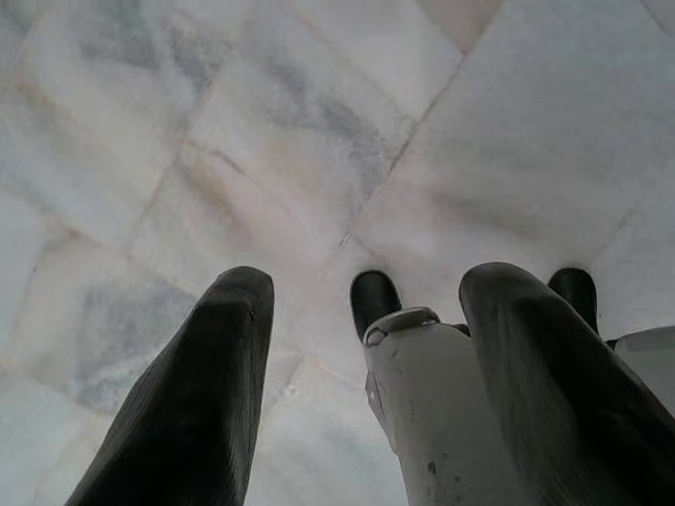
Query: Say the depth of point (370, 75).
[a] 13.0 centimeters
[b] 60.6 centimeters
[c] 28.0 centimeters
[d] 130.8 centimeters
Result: [b]
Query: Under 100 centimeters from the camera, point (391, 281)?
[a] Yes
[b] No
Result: [a]
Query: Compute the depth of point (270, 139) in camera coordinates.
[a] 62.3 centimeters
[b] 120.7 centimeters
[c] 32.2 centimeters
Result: [a]
